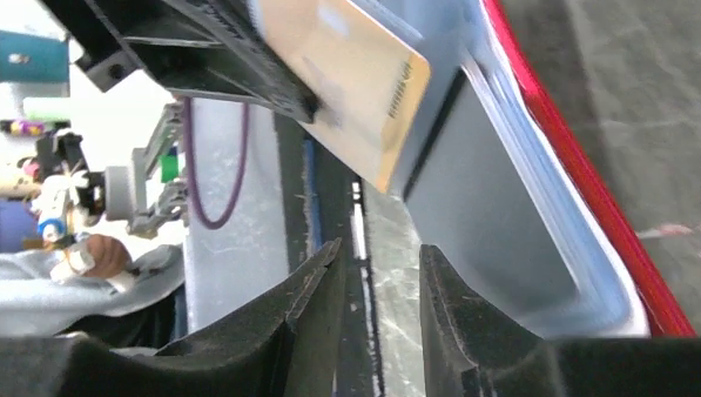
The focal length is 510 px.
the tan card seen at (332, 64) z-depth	14.1 centimeters.
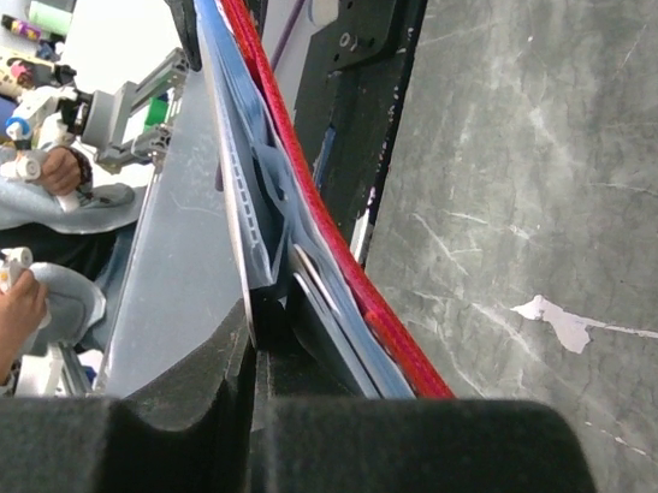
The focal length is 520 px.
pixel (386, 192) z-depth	30.9 centimeters.
